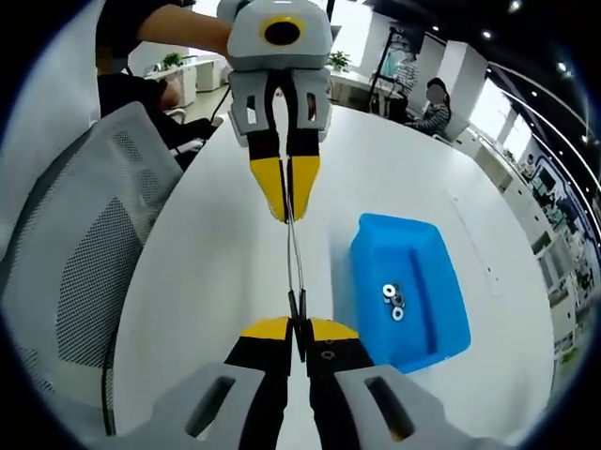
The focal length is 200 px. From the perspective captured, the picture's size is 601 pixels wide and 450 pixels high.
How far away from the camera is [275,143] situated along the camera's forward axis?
0.420ft

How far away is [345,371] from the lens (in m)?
0.06

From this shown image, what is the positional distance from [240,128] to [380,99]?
7.633 ft

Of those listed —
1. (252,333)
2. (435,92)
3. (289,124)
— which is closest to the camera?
(252,333)

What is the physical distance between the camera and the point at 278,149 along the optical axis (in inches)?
5.10

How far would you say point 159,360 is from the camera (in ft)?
0.40

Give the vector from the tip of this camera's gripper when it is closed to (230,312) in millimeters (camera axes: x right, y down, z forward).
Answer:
(-73, 20, 47)

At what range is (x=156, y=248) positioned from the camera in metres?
0.19

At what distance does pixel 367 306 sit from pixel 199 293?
6.66 inches

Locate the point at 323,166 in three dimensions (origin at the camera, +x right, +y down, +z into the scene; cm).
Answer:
(4.0, -11.4, 34.8)

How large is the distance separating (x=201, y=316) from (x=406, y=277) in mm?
243

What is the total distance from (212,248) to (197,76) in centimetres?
426.2

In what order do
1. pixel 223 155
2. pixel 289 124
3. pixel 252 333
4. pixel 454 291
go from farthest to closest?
pixel 223 155 → pixel 454 291 → pixel 289 124 → pixel 252 333

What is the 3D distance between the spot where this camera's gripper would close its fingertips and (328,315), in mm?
71

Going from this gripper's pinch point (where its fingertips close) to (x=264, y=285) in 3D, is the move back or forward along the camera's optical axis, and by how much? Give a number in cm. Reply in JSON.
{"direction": "forward", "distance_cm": 7.1}

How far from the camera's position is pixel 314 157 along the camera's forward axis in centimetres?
13.3

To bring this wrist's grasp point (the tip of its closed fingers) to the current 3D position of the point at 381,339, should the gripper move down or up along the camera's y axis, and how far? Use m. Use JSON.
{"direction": "down", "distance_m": 0.031}

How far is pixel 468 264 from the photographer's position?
0.26m

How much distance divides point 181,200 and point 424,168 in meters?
0.56

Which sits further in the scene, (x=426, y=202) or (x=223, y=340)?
(x=426, y=202)

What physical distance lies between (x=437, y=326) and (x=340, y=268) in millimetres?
148

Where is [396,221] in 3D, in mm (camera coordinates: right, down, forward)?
(113, -8, 217)

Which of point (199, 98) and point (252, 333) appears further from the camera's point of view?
point (199, 98)

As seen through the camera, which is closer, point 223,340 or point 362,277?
point 223,340

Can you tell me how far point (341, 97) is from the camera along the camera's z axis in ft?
7.88

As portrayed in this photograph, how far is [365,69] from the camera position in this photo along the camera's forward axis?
2.95m

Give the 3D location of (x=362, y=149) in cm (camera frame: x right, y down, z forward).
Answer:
(14.3, -18.8, 42.8)
